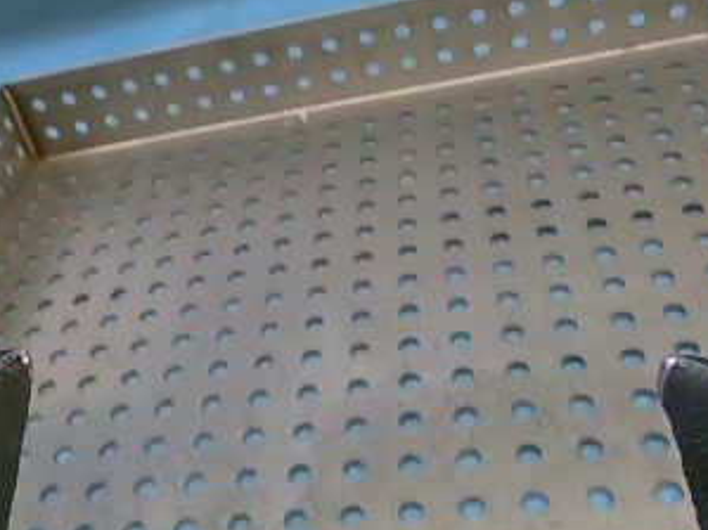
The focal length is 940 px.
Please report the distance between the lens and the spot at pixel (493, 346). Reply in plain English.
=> In this image, the depth of the spot at pixel (493, 346) is roughly 28.0 cm.
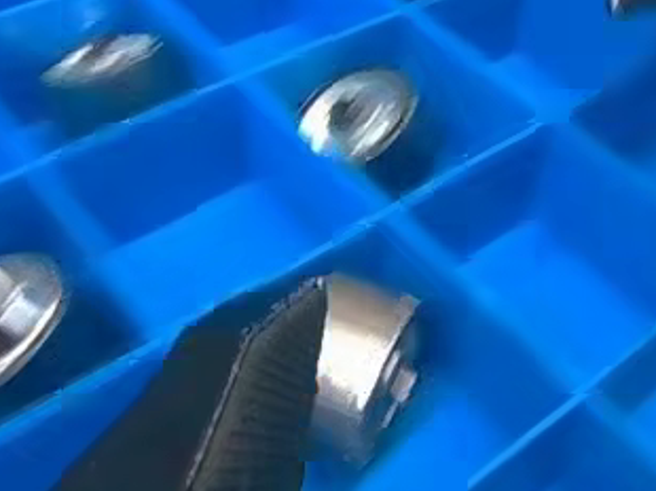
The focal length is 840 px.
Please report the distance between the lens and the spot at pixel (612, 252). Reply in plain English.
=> In this image, the depth of the spot at pixel (612, 252) is roughly 20.1 cm.
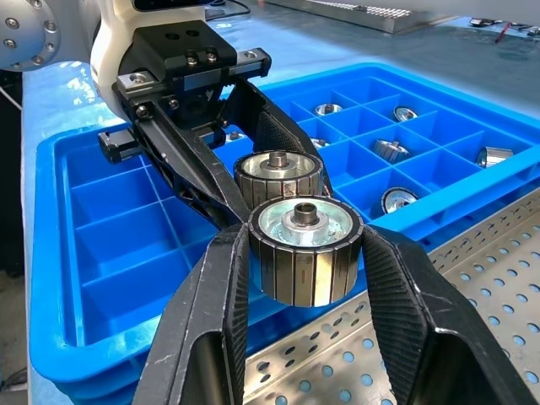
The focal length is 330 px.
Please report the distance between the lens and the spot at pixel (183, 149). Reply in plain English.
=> In this image, the depth of the spot at pixel (183, 149) is roughly 13.0 cm.
